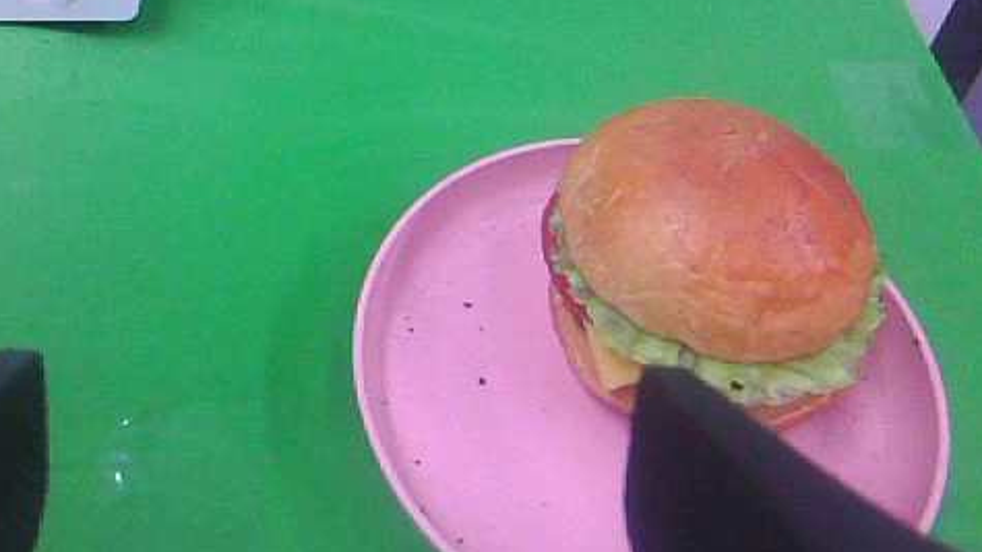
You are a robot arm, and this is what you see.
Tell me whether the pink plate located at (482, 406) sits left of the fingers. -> nope
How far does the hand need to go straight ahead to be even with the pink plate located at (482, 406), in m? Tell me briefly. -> 0.226 m in the pointing direction.
